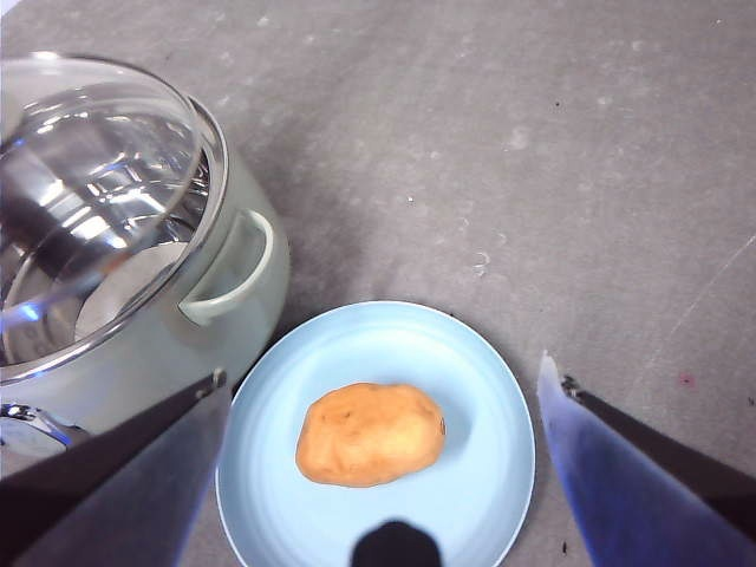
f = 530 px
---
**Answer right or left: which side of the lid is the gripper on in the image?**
Right.

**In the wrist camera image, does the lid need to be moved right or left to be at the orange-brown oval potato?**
Right.

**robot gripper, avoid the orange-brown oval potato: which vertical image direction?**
Up.

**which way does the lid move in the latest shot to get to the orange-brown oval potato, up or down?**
Down.

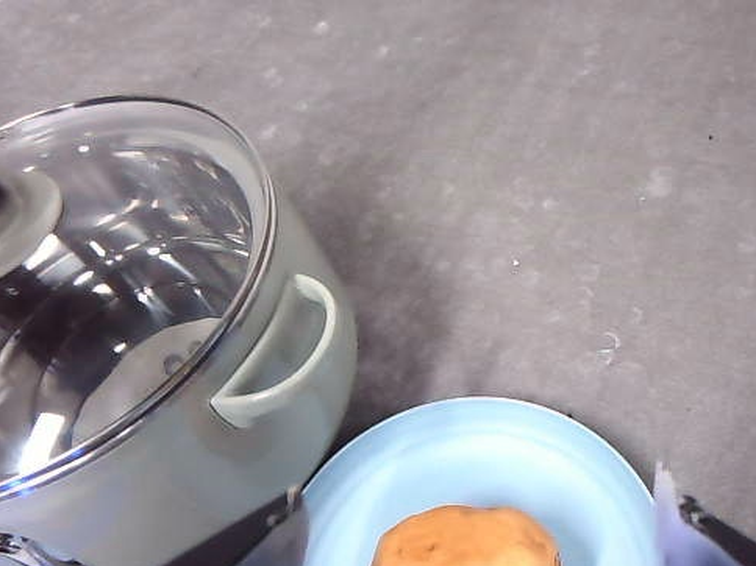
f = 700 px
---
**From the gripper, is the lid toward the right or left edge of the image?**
Left.

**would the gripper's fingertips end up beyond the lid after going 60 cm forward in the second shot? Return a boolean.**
True

